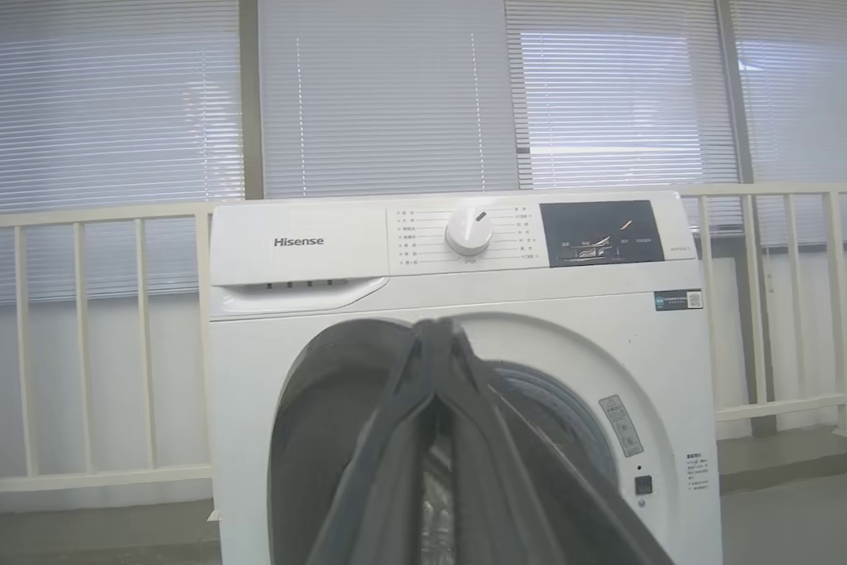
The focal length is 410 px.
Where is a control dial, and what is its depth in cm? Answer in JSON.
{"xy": [468, 234], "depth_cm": 47.0}
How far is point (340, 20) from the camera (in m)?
1.219
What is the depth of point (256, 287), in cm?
45.3
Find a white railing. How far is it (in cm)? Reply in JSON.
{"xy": [791, 321], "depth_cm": 131.2}
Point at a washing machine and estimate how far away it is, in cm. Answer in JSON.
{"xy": [560, 272], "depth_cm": 48.8}
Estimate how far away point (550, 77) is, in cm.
128.8
